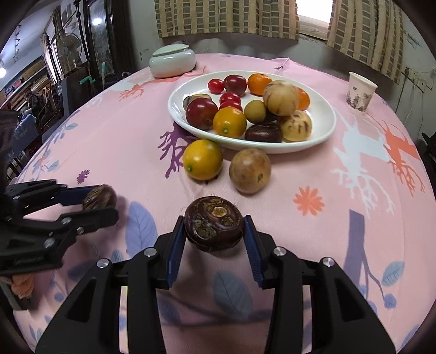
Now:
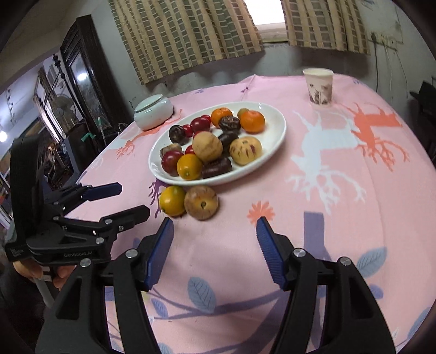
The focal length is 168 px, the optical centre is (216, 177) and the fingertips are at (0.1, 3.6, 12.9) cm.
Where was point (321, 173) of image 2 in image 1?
[361, 175]
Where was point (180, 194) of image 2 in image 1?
[215, 154]
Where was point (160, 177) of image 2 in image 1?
[187, 125]
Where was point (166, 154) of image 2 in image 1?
[195, 102]
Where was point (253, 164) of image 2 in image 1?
[304, 143]
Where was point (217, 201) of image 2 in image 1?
[269, 175]
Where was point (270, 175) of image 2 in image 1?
[315, 160]
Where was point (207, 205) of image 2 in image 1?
[263, 178]
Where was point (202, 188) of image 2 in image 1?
[260, 156]
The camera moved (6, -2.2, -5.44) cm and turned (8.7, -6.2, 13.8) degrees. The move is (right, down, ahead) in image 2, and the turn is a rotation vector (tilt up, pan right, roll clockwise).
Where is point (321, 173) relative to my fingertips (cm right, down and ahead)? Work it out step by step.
In image 1: (361, 175)
Lens distortion: too large to triangulate
Depth by eye ≈ 19.1 cm
Right of the camera ≈ 14.0 cm
Down from the camera ≈ -0.6 cm
From the fingertips = (right, down, depth) − fingertips = (14.0, -0.6, 19.1) − (0.1, 3.6, 12.9) = (13.9, -4.2, 6.2) cm
Between the fingers? no
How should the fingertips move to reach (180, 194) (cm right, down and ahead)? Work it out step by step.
In image 1: (215, 154)
Lens distortion: small
With the camera's turn undone = (215, 154) rotated by (-8.7, 6.2, -13.8) degrees = (231, 178)
Shift in x = 231 − 180 = 51 px
Pixels from centre = 231 − 216 = 15 px
Depth = (focal length × move right − pixels from centre × move ahead) ÷ shift = (168 × 6 − 15 × (-5.44)) ÷ 51 = (1008 − (-81.6)) ÷ 51 = 1089.6 ÷ 51 = 21.4 cm
Right of the camera = (x − centre x) × depth ÷ focal length = (180 − 216) × 21.4 ÷ 168 = -4.6 cm
Down from the camera = (y − centre y) × depth ÷ focal length = (194 − 177) × 21.4 ÷ 168 = 2.2 cm
From the fingertips = (right, down, depth) − fingertips = (-4.6, 2.2, 21.4) − (0.1, 3.6, 12.9) = (-4.7, -1.4, 8.5) cm
Between the fingers? no
